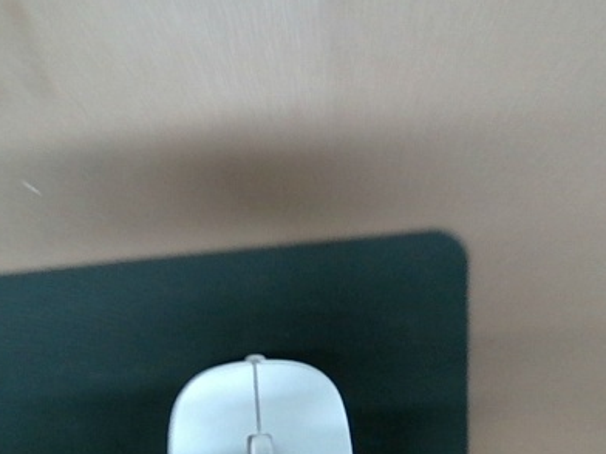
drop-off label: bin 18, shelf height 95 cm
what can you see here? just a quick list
a white computer mouse, a dark mat, a light brown surface

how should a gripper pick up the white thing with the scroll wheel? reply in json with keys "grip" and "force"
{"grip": "by its left and right sides", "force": "gentle"}

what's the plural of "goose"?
geese

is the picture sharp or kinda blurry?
a bit blurry and soft

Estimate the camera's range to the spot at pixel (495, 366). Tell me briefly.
Relative to the camera, the spot at pixel (495, 366) sits at a depth of 0.200 meters.

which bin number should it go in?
bin 18

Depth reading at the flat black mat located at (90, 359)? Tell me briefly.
The camera is separated from the flat black mat located at (90, 359) by 0.188 meters.

